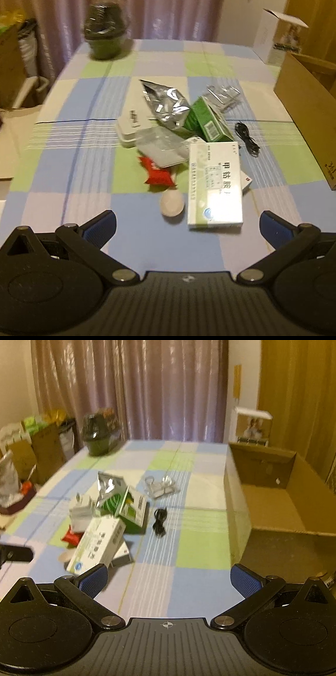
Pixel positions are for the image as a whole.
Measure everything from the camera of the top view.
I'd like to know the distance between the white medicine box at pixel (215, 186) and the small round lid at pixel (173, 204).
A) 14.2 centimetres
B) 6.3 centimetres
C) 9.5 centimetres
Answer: B
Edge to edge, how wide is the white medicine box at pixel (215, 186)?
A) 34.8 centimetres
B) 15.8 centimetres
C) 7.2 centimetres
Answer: C
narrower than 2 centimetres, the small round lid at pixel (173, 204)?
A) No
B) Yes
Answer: A
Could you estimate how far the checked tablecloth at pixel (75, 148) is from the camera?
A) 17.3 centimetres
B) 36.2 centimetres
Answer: B
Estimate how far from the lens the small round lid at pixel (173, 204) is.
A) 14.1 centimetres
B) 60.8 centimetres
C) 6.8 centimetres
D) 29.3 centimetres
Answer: D
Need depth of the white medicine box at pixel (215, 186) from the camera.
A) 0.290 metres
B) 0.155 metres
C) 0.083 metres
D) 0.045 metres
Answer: A
